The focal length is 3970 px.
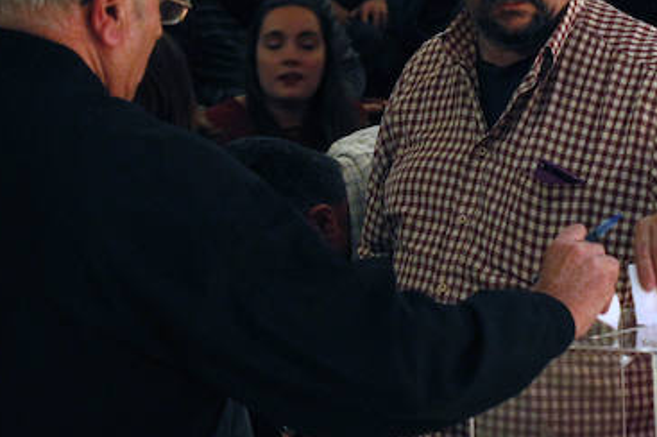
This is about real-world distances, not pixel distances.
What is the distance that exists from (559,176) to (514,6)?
11.3 inches

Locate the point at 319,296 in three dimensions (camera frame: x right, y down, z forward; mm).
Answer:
(-9, 75, 3844)

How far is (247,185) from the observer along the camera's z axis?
3.90 meters

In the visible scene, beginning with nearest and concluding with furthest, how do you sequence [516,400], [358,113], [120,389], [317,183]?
[120,389]
[516,400]
[317,183]
[358,113]

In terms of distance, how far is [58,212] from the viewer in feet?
12.4

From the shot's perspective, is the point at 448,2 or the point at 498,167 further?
the point at 448,2

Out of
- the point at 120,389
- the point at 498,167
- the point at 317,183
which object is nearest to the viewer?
the point at 120,389

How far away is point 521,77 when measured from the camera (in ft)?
18.7

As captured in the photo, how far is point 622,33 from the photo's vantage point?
5549 millimetres

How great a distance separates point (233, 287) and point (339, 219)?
3.52 meters

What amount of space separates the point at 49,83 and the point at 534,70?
1.71m

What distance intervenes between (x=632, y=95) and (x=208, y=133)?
175 inches

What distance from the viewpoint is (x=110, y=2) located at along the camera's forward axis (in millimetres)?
4029

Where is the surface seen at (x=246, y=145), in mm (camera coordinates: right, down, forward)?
(-152, -134, 7336)

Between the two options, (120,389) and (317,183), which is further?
(317,183)

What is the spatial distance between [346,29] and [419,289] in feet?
22.4

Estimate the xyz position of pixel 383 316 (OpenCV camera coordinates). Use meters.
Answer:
(0.05, 0.10, 3.89)

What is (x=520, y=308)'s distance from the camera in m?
4.13

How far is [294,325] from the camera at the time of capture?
382 centimetres

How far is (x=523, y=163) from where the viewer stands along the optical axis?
18.1ft

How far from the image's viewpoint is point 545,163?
5425 millimetres

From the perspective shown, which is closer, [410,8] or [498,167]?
[498,167]

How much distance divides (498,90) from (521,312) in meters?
1.64
